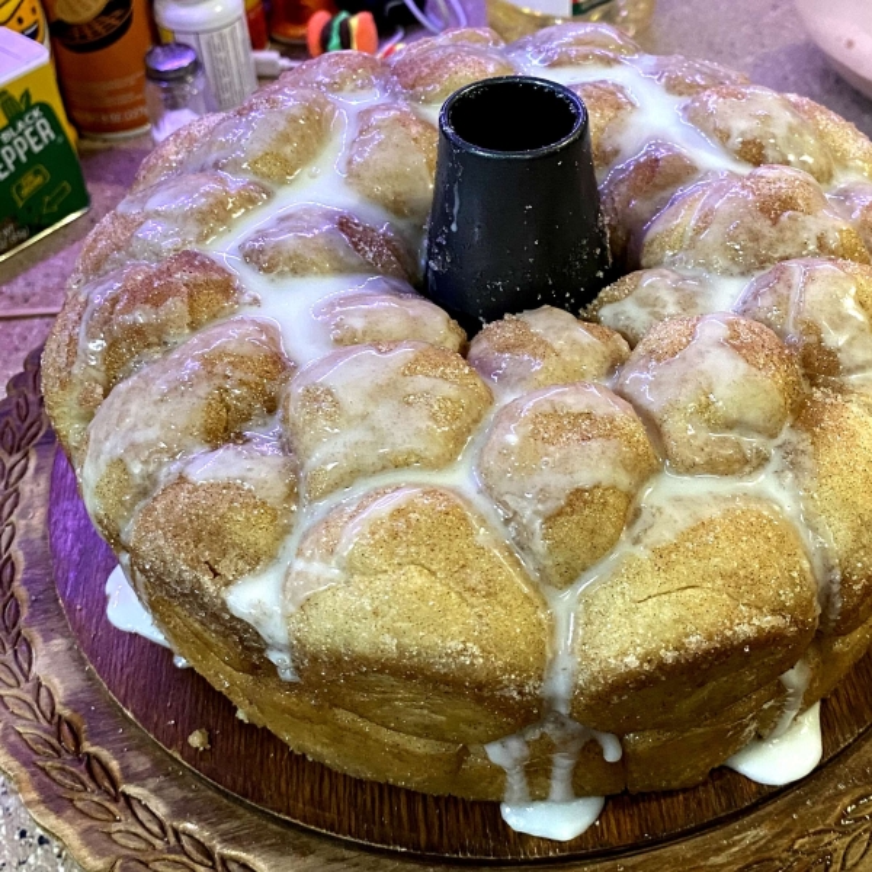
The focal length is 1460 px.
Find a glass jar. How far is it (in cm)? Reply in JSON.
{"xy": [175, 87], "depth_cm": 94.7}
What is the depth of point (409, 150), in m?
0.687
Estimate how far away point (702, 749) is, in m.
0.617
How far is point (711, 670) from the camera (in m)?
0.565
